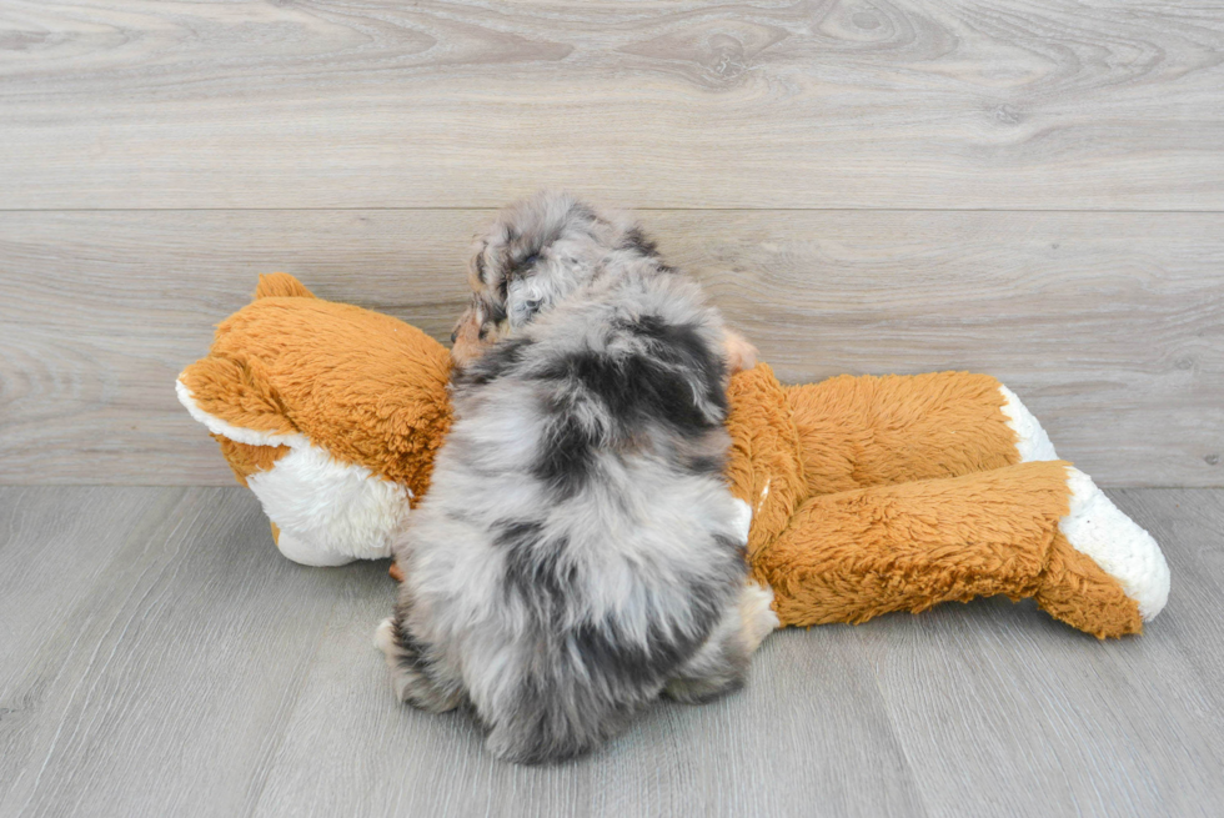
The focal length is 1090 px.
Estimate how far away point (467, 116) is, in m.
0.609
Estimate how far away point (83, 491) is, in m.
0.711
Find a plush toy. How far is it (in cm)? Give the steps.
Position in the image: (792, 461)
Edge pixels: (177, 386), (1159, 551)
Apparent span = sqrt((1159 - 177)^2 + (551 - 386)^2) = 996 px
Actual span: about 51.3 cm
Distance = focal length * actual span / apparent span = 1090 * 51.3 / 996 = 56.1 cm
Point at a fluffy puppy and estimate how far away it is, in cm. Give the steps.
Position in the image: (577, 495)
Edge pixels: (552, 759), (592, 210)
Apparent span = sqrt((592 - 552)^2 + (759 - 210)^2) = 550 px
Actual span: about 24.8 cm
Distance = focal length * actual span / apparent span = 1090 * 24.8 / 550 = 49.1 cm
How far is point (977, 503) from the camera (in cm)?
55.7
